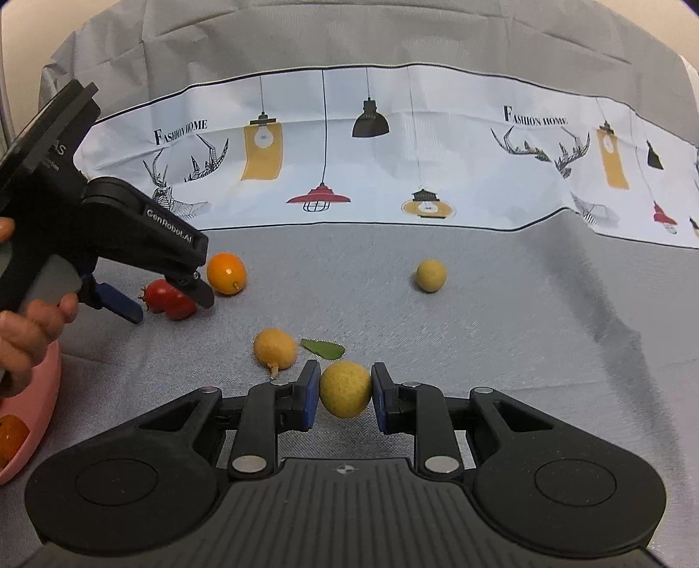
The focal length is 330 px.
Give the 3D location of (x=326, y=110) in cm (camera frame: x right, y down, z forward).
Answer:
(-3.2, -28.3, 45.1)

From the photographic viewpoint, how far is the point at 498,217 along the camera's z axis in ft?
1.178

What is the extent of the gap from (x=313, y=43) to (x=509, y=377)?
1.705 ft

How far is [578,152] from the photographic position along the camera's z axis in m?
0.401

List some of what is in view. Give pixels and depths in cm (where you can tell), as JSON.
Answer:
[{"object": "grey cloth", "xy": [503, 315], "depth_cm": 24.3}, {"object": "small yellow fruit", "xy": [430, 275], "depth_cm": 26.5}, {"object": "orange-yellow fruit", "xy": [275, 348], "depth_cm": 20.8}, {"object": "green leaf", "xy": [323, 348], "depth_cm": 22.8}, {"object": "pink bowl", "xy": [39, 415]}]

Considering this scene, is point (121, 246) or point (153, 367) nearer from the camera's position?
point (121, 246)

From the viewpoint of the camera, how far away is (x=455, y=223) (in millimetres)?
351

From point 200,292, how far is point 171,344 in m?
0.058

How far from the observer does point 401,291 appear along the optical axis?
272mm

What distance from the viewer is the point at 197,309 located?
0.267m

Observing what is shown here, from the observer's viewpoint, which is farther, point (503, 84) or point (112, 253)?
point (503, 84)

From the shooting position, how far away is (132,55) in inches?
14.52

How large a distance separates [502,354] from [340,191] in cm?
30.0

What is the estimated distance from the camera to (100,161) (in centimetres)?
45.1

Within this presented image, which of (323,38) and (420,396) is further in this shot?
(323,38)

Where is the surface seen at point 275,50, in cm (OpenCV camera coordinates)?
(-11.3, -38.3, 40.1)

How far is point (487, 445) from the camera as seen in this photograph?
0.070 metres

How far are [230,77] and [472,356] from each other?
0.519 meters
